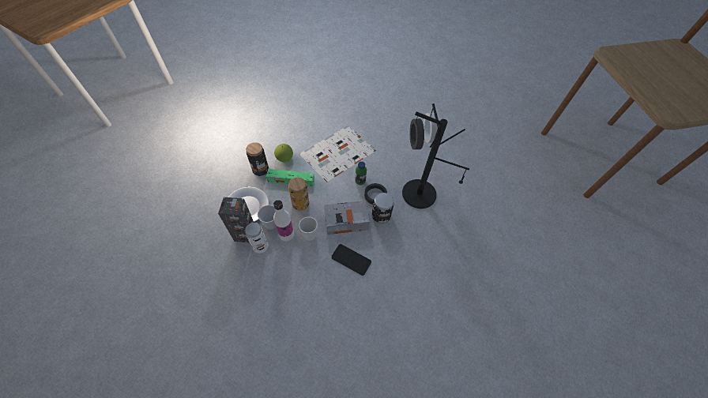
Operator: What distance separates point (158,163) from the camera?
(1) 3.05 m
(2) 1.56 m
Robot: (2)
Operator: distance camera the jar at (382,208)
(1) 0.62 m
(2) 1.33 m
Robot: (2)
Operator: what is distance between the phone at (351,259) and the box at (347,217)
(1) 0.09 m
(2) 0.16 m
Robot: (2)
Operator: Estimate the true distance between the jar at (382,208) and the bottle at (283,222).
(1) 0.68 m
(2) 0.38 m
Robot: (2)
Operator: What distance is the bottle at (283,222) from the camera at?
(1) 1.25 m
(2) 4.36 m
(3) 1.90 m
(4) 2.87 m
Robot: (1)
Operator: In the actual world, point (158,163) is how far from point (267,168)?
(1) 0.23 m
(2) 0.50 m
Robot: (2)
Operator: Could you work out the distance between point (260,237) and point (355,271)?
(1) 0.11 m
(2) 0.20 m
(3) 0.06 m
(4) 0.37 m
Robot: (4)
